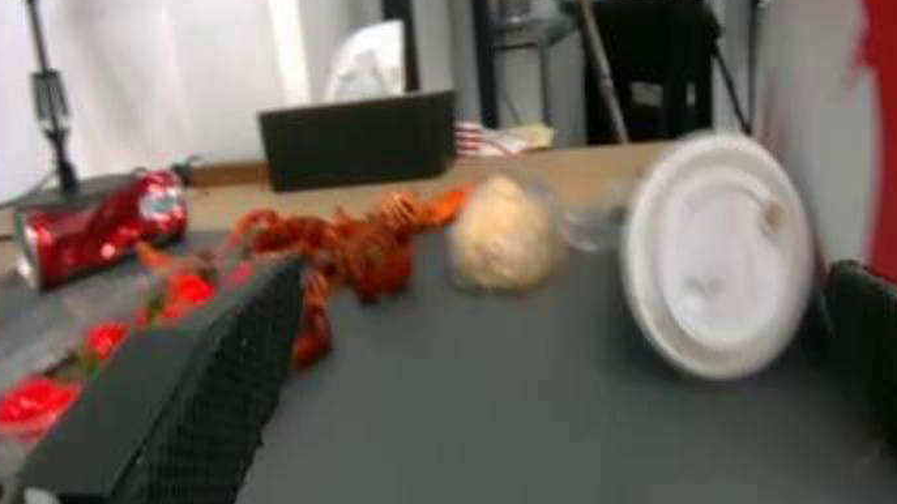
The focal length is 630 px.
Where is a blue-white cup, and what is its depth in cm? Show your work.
Pixel: (716, 251)
Endpoints: (620, 260), (814, 251)
Span in the image = √((814 − 620)² + (260 − 251)²) = 194 px
True span ≈ 9.0 cm
Depth = focal length × true span ÷ span in the image = 630 × 9.0 ÷ 194 = 29.2 cm
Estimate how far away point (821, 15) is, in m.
0.27
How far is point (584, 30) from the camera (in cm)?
255.2
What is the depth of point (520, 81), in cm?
184.5
